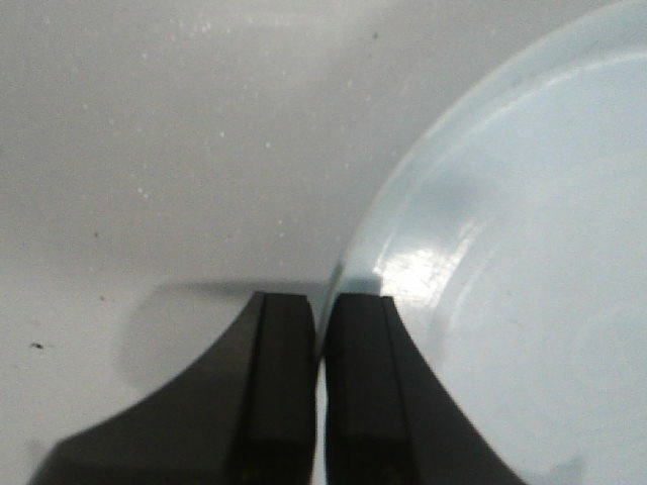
I want to know how far the spot at pixel 270,283 is from the camera. A rough figure will do. Answer in a sentence.
Its depth is about 0.13m.
If I drew a straight line from the spot at pixel 302,153 to the spot at pixel 431,113, how long would it be? A rough figure will do. Tell me briefly.
Around 0.03m.
Which lies at a shorter distance from the camera: the spot at pixel 305,351 or the spot at pixel 302,153? Answer in a sentence.
I'd say the spot at pixel 305,351.
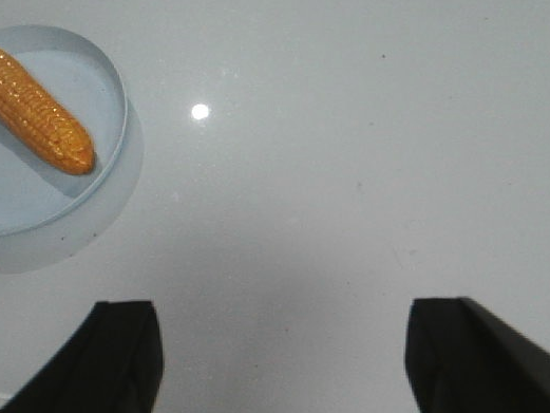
I want to know how far the spot at pixel 280,176 is from the camera. A rough figure will do. Answer in a sentence.
Its depth is about 0.39m.
If I drew a straight line from the spot at pixel 368,282 to the spot at pixel 280,176, how long would it be? A rough figure will do. Tell me briefly.
Around 0.10m.
